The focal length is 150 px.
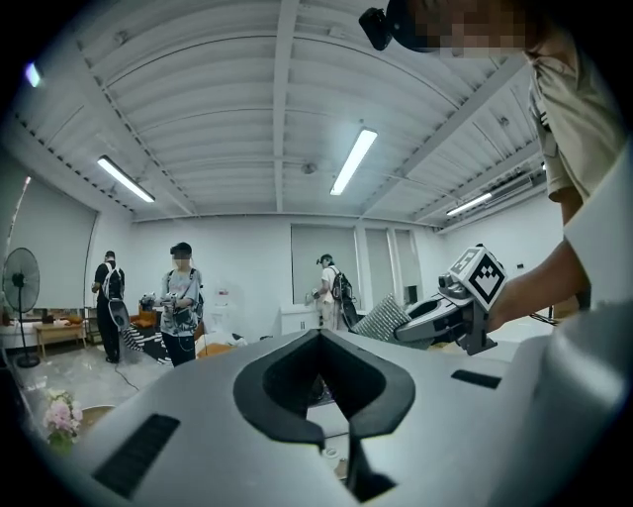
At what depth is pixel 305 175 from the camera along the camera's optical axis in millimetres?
2266

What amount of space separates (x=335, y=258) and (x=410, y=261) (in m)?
2.215

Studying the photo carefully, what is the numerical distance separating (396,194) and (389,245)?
1353mm

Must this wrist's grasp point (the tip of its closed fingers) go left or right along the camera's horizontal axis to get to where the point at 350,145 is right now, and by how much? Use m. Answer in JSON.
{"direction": "right", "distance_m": 0.440}

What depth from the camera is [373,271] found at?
3.401 meters

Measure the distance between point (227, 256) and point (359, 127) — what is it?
306.4 centimetres

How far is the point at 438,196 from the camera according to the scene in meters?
2.764

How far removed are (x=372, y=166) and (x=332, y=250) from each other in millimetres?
1906

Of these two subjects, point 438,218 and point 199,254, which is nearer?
point 199,254

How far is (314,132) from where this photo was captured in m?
1.473

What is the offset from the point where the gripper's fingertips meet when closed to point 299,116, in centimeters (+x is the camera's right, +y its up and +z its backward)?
(-19.3, 154.2, -114.8)

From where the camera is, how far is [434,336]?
17.3 cm

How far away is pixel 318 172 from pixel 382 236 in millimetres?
2397

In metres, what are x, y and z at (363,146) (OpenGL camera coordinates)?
(0.500, 1.158, -1.345)

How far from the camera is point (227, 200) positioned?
106.19 inches

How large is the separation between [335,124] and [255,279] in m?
2.803

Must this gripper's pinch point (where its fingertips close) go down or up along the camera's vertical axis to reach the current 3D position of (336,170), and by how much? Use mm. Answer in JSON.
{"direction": "up", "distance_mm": 1246}

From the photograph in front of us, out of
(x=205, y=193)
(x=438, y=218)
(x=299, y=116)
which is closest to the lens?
(x=299, y=116)

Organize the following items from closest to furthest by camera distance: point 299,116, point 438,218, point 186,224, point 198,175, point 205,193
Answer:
point 299,116, point 198,175, point 205,193, point 186,224, point 438,218

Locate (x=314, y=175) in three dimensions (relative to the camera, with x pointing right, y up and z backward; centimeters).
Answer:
(-3.9, 129.6, -227.6)

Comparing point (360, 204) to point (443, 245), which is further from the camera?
point (443, 245)

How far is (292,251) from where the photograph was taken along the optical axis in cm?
318.0

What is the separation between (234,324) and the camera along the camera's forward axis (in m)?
2.413

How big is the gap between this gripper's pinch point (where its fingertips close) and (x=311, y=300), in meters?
2.867

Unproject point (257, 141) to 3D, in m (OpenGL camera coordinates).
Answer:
(-0.724, 1.405, -1.511)

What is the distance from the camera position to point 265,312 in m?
2.679

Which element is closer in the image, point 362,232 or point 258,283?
point 258,283
